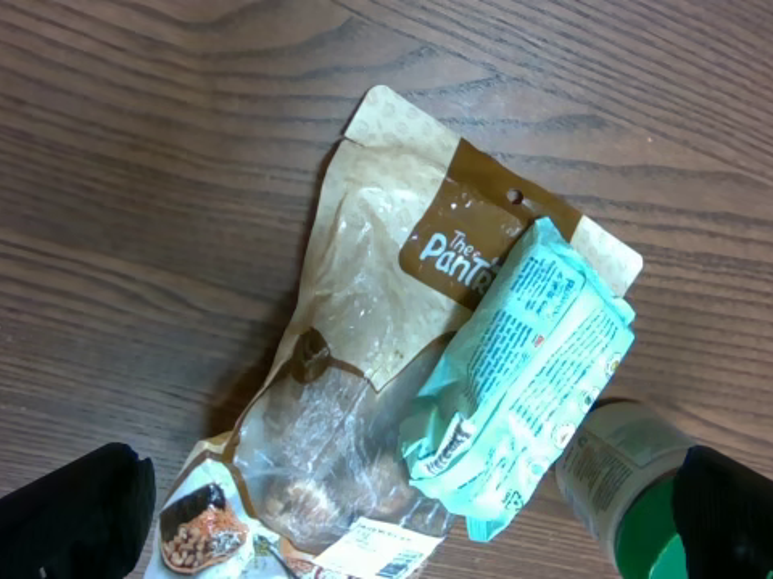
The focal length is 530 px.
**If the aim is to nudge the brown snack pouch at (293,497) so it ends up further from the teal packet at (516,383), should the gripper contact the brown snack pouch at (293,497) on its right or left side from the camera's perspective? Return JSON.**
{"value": "right"}

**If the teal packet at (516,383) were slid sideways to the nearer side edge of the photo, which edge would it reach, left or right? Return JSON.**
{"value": "right"}

